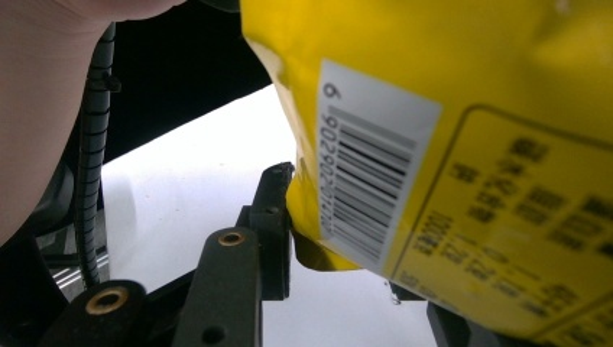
estimated 3D distance, the spot at x=165, y=327 to the spot at x=126, y=262 (centimetres):
23.9
the spot at x=114, y=198 observed depth (centimetres):
32.5
the spot at x=337, y=310 camera range (centimetres):
19.7
more distant: the spot at x=165, y=327 or the spot at x=125, y=240:
spot at x=125, y=240
far object the spot at x=247, y=266 vs the spot at x=262, y=123:
spot at x=262, y=123
camera depth of the spot at x=126, y=262 (centimetres):
26.4
